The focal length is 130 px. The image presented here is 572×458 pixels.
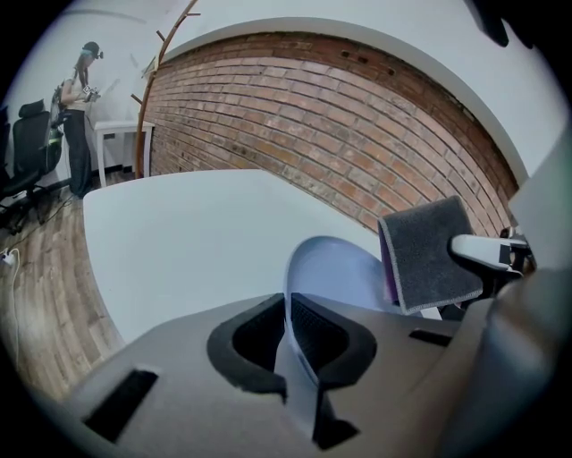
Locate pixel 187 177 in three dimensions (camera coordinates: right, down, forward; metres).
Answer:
(-0.238, -0.121, 0.274)

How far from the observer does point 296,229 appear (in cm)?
29.0

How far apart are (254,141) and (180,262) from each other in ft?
2.06

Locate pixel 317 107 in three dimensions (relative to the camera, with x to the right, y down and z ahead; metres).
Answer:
(0.128, -0.473, 0.421)

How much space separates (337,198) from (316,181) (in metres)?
0.11

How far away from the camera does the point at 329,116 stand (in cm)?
42.1

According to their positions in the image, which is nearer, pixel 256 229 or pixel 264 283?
pixel 264 283

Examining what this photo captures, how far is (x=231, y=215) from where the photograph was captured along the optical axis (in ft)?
0.78

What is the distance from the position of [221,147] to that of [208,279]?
0.77 m

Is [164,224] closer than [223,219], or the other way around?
[164,224]

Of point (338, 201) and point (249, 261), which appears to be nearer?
point (249, 261)

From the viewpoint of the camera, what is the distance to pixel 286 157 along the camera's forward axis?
1.779 ft

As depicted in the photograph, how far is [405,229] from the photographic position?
11.9cm

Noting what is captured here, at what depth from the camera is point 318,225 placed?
0.35 m

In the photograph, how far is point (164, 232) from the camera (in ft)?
0.47

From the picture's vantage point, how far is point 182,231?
6.30 inches

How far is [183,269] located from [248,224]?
0.429 ft

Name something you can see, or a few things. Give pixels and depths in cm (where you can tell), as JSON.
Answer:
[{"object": "counter", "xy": [180, 242], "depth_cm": 14.5}, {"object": "plate", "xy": [335, 273]}, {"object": "cloth", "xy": [429, 251]}, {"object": "brick wall", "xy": [340, 117], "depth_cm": 40.8}]
